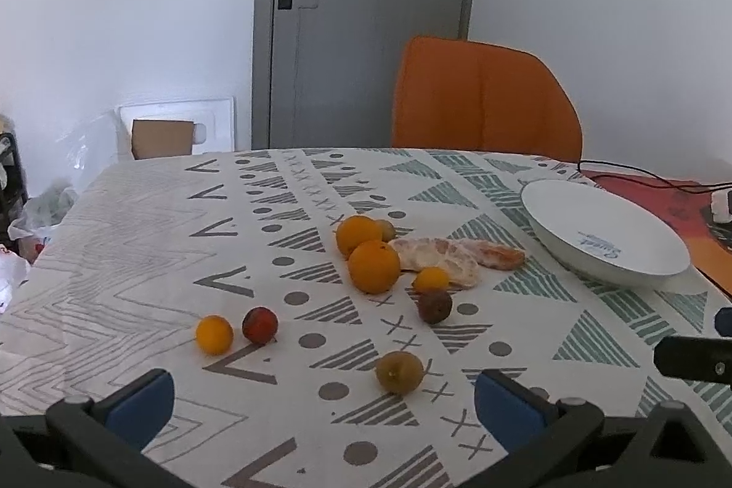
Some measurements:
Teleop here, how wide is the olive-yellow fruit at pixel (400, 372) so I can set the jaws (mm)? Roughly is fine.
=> around 29 mm
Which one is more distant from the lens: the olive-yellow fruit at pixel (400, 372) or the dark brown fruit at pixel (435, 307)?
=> the dark brown fruit
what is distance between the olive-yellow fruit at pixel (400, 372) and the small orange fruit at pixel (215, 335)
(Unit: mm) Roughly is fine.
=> around 116 mm
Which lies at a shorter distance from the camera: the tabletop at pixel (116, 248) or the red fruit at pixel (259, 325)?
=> the red fruit
